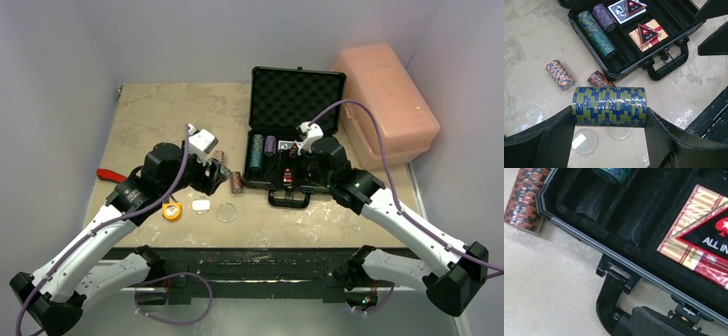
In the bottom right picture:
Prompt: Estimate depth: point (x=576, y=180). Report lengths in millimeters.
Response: ~341 mm

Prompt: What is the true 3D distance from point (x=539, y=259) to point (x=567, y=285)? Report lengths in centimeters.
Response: ~4.1 cm

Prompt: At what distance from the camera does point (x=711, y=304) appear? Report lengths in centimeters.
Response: ~29.5 cm

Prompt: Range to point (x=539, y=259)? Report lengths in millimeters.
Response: ~370 mm

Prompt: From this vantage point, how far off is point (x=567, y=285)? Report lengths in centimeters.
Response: ~36.1 cm

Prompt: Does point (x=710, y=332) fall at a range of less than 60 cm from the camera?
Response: Yep

